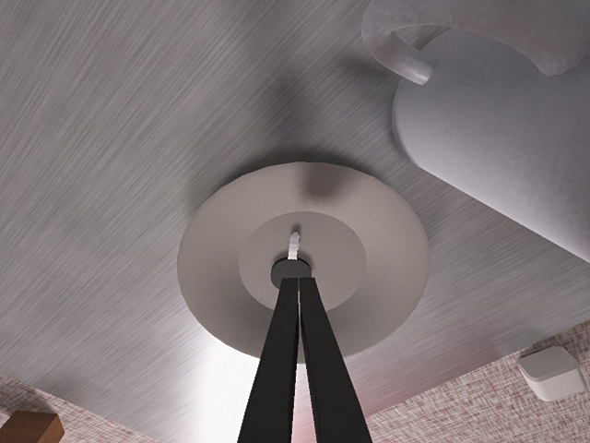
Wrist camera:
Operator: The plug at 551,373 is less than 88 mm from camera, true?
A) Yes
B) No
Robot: B) No
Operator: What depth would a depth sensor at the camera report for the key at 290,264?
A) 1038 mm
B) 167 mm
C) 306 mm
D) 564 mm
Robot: B) 167 mm
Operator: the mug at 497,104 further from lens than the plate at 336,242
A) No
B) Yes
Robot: A) No
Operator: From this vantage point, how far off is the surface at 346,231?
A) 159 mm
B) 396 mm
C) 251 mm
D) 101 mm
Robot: A) 159 mm
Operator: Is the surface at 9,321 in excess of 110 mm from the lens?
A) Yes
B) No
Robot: A) Yes
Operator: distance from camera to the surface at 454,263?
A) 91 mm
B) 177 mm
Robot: B) 177 mm
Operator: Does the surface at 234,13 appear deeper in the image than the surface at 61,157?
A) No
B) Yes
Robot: A) No
